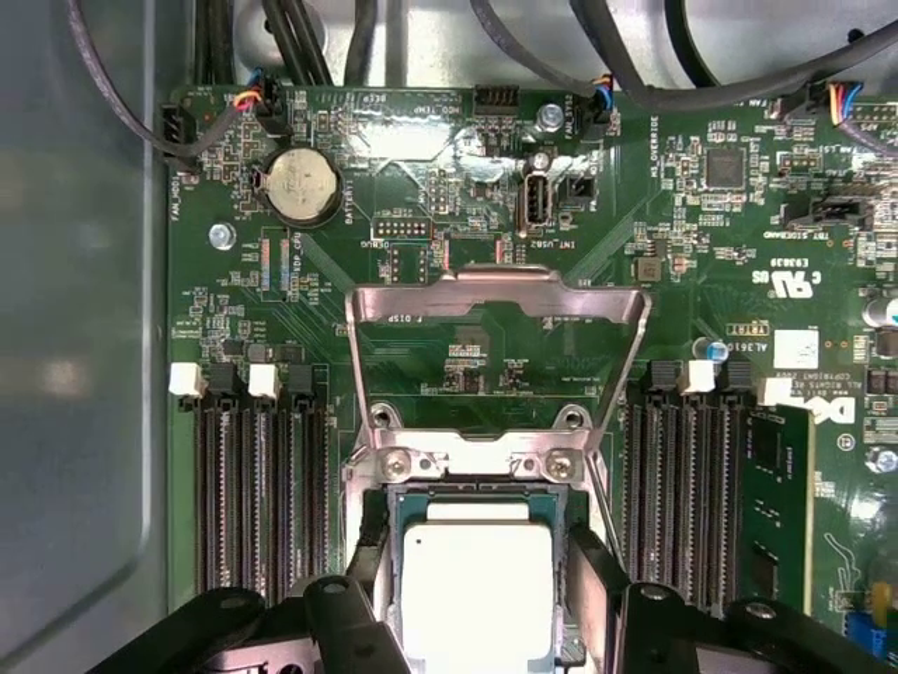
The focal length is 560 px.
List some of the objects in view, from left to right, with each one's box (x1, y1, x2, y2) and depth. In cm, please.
1. green motherboard: [168, 88, 898, 630], 16.2 cm
2. black cable: [194, 0, 210, 86], 17.2 cm
3. metal screw: [208, 222, 237, 251], 15.9 cm
4. black cable: [208, 0, 234, 84], 17.3 cm
5. black cable: [262, 0, 311, 86], 16.9 cm
6. black cable: [281, 0, 333, 86], 17.1 cm
7. black cable: [344, 0, 377, 87], 17.3 cm
8. metal CPU socket bracket: [344, 265, 651, 549], 15.6 cm
9. metal screw: [382, 449, 411, 482], 15.6 cm
10. black cable: [470, 0, 595, 97], 11.2 cm
11. metal screw: [530, 152, 551, 171], 15.0 cm
12. metal screw: [537, 103, 565, 133], 15.9 cm
13. metal screw: [546, 452, 574, 480], 15.7 cm
14. black cable: [570, 0, 898, 112], 15.2 cm
15. metal screw: [641, 584, 669, 601], 10.8 cm
16. black cable: [664, 0, 720, 88], 16.5 cm
17. metal screw: [745, 602, 776, 619], 9.8 cm
18. black cable: [836, 119, 898, 160], 14.5 cm
19. metal screw: [866, 447, 898, 475], 16.3 cm

